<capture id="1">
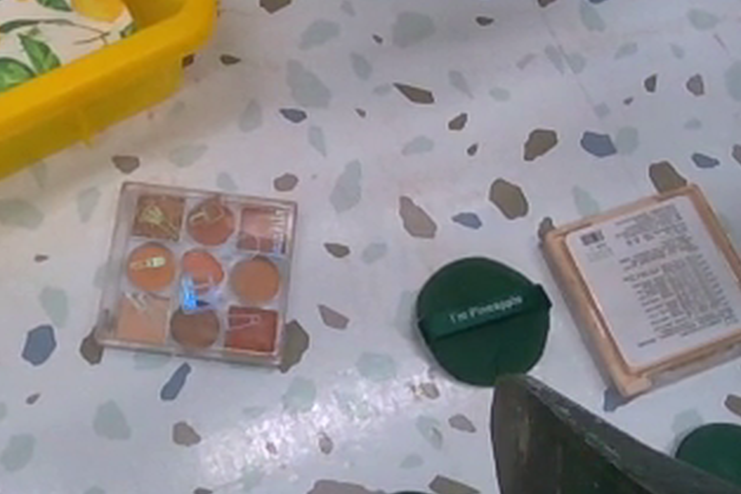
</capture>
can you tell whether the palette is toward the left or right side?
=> left
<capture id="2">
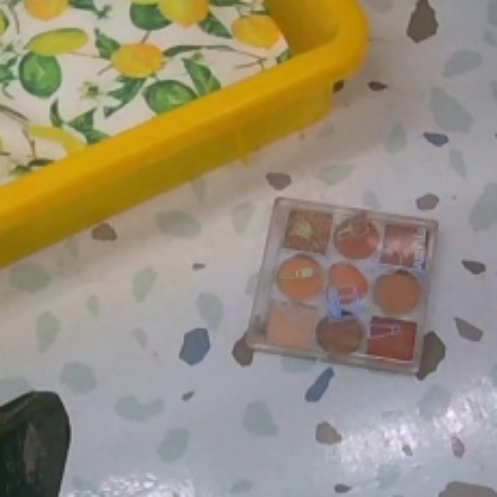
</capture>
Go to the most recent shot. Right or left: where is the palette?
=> right
